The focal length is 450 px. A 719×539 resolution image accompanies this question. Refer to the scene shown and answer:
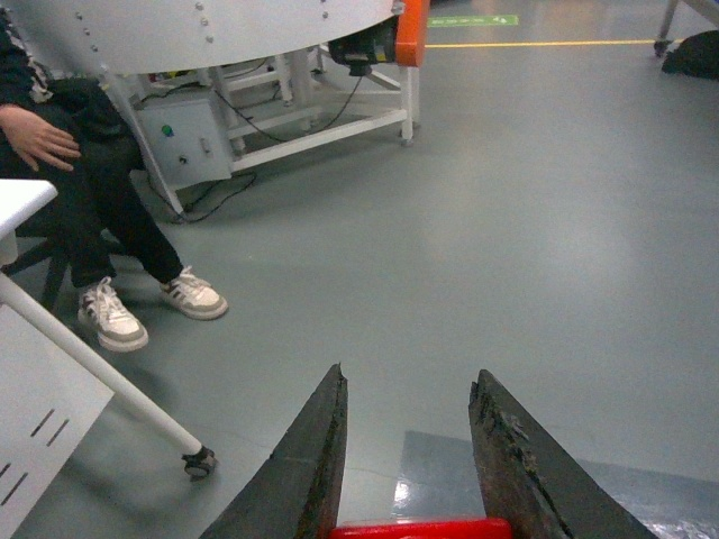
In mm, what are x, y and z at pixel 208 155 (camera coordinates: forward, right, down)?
(1686, -597, -472)

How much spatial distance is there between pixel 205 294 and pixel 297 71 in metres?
1.283

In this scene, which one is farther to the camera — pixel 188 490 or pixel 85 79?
pixel 85 79

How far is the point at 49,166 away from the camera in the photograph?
1.073 meters

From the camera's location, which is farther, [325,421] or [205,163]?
[205,163]

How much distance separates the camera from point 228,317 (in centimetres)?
145.0

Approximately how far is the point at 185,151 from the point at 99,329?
807mm

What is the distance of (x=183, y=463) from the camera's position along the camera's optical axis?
1.108 meters

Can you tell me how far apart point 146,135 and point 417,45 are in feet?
3.492

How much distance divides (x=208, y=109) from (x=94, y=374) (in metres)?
1.079

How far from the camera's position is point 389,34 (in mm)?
1718

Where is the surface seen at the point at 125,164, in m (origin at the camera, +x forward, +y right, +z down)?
(1.261, -0.682, -0.329)

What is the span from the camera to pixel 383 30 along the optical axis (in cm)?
171.3

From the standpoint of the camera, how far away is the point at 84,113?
1.400 meters

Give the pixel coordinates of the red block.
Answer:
[421, 528]

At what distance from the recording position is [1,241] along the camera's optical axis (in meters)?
0.606

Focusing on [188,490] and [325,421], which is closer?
[325,421]

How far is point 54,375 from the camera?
30.42 inches
